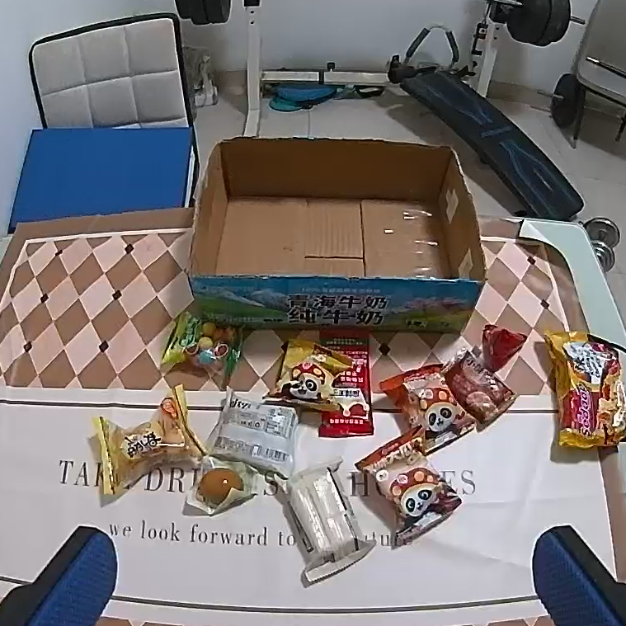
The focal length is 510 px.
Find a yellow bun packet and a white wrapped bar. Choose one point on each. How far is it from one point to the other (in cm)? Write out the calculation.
Yellow bun packet: pixel (143, 452), depth ≈ 50.1 cm
White wrapped bar: pixel (325, 522), depth ≈ 48.6 cm
Gap in the image plane ≈ 19.9 cm
Depth gap = 50.1 − 48.6 = 1.5 cm
Straight-line distance = √(gap in the image plane² + depth gap²) = √(19.9² + 1.5²) = 20.0 cm
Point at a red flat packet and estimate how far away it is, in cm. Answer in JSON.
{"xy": [347, 390], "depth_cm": 57.9}
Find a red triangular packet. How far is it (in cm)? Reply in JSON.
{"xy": [504, 342], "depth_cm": 59.8}
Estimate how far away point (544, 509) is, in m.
0.524
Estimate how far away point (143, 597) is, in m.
0.466
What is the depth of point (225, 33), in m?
1.835
